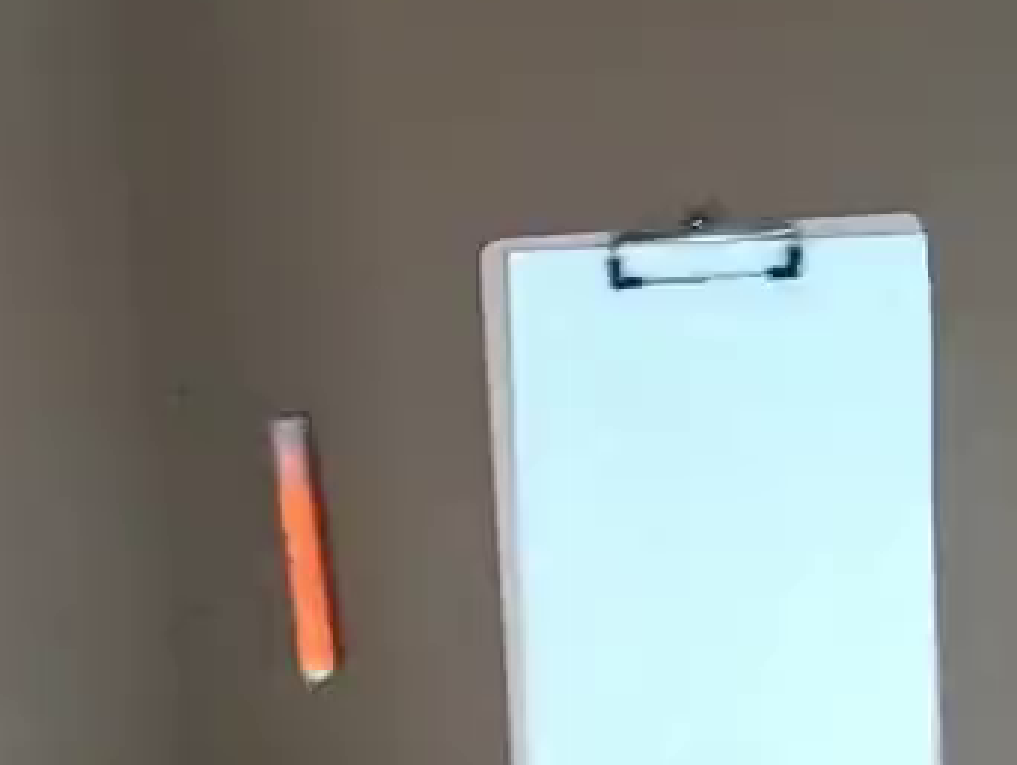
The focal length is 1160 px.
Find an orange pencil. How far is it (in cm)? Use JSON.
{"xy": [307, 573], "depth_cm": 58.6}
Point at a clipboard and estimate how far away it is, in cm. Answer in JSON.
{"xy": [712, 385], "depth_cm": 58.2}
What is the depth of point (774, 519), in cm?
58.7
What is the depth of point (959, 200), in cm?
57.7
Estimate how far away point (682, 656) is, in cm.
59.1
